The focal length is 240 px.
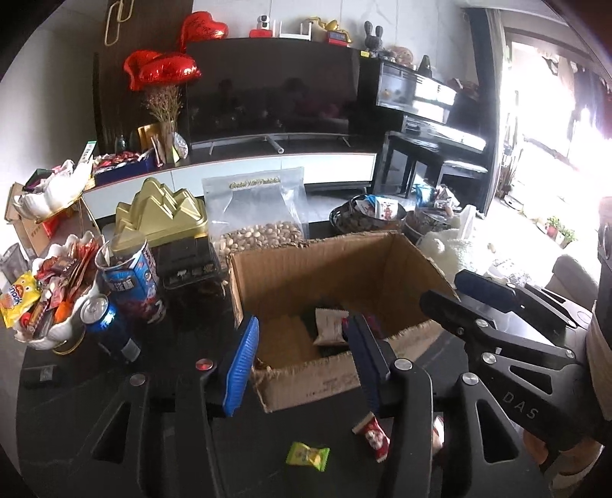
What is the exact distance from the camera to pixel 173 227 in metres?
0.383

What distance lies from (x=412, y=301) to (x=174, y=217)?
421 mm

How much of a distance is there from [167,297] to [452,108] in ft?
7.961

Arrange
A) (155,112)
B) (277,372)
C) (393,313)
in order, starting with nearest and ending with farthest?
(277,372) → (393,313) → (155,112)

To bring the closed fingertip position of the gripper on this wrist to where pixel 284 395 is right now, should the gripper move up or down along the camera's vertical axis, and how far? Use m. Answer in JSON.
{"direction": "down", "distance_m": 0.099}

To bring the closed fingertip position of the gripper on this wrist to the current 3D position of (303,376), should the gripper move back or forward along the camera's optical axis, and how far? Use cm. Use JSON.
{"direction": "forward", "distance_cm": 4.8}

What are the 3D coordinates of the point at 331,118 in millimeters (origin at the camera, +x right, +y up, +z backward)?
(203, 1026, -1468)

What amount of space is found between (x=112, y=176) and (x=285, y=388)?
144.4 cm

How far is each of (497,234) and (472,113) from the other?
1219mm

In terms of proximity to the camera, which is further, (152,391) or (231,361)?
(231,361)

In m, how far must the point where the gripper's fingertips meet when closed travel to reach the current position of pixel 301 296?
0.212

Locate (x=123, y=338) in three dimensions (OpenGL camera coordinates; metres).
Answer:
(-0.256, -0.111, -0.250)

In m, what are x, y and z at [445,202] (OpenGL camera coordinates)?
(0.399, 0.162, -0.558)

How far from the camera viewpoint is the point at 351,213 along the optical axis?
56.2 cm

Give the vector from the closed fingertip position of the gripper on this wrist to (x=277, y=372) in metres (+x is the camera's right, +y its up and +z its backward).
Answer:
(-0.019, -0.048, -0.030)

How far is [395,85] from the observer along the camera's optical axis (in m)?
1.254

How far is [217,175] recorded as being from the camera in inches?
47.41

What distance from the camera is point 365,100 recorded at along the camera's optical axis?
4.614 ft

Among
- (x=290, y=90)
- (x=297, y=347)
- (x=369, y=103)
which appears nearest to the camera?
(x=297, y=347)

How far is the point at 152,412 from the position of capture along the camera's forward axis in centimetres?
5.5

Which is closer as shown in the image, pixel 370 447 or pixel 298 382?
pixel 298 382

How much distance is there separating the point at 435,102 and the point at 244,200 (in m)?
1.979

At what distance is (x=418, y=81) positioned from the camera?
49.27 inches

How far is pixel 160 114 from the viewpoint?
1025 millimetres

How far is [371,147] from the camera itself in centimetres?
151.5

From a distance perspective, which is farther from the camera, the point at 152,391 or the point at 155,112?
the point at 155,112

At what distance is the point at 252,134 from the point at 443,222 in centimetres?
134.0
